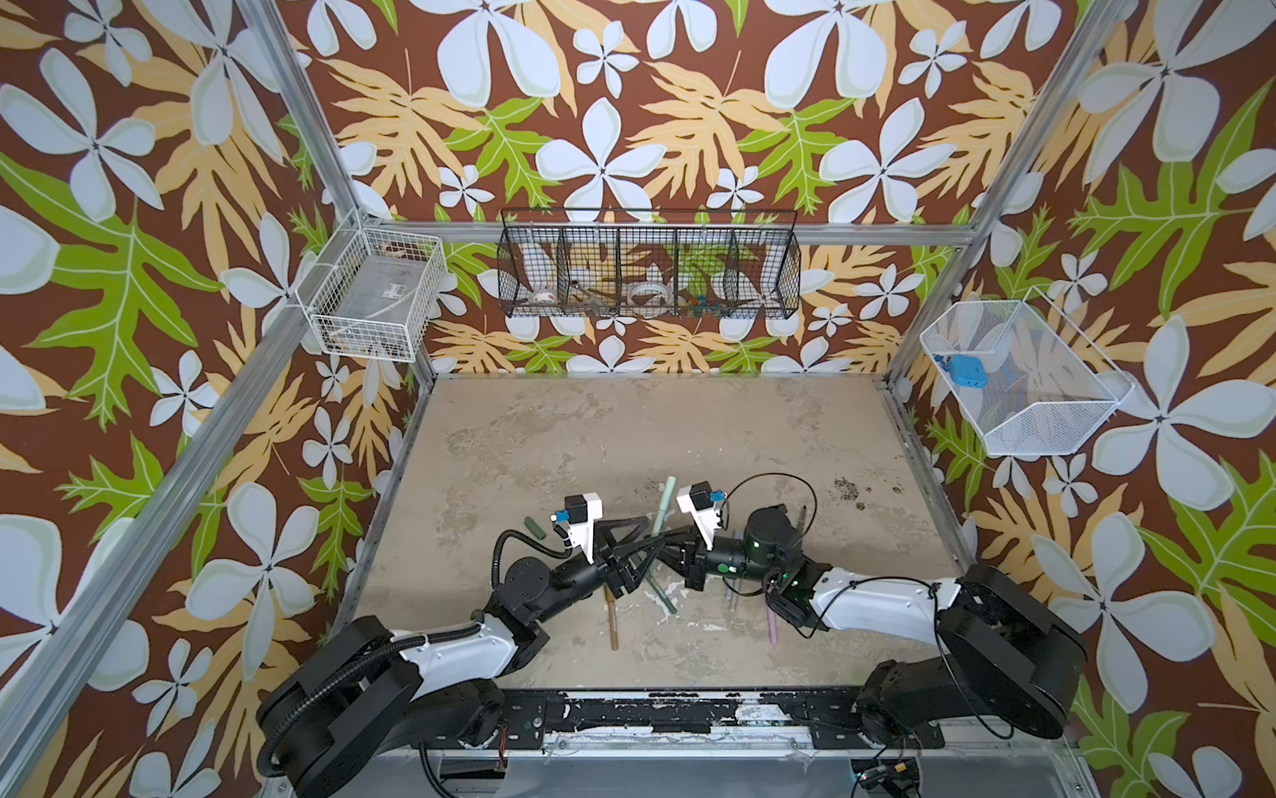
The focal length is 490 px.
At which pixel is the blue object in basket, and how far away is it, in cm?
(966, 372), 86.7 cm
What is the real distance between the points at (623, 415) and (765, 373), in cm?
40.1
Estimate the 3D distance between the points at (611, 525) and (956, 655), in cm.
43.9
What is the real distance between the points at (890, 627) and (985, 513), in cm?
54.5
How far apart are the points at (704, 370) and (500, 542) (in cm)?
78.8
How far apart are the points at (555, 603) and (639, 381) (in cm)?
67.0
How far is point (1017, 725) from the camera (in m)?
0.456
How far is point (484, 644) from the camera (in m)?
0.575
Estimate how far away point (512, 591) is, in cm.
60.0
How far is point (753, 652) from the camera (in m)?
0.823
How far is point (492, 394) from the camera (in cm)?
122.5
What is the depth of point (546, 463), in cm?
107.1
